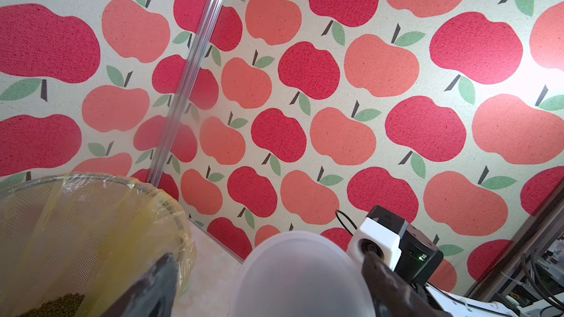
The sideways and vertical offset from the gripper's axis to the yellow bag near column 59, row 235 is 0.329 m to the left and 0.200 m down.
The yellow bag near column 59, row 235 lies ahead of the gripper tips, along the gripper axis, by 0.184 m.
